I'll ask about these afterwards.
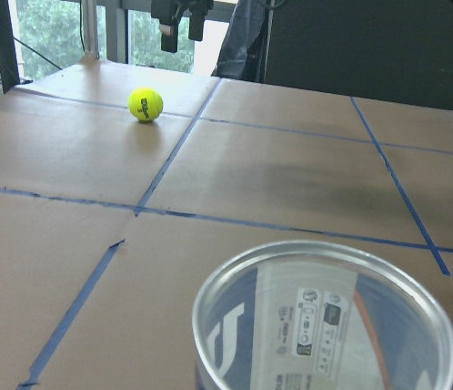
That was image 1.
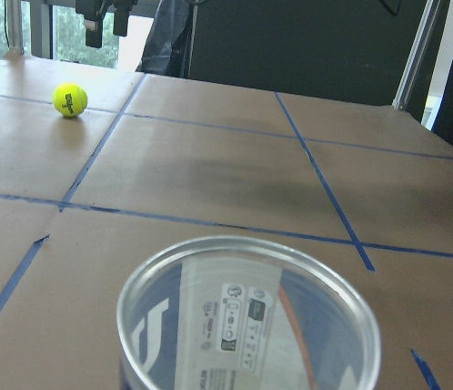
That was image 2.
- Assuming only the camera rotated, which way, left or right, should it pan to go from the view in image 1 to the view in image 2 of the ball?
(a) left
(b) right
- (b) right
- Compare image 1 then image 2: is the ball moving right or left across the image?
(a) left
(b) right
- (a) left
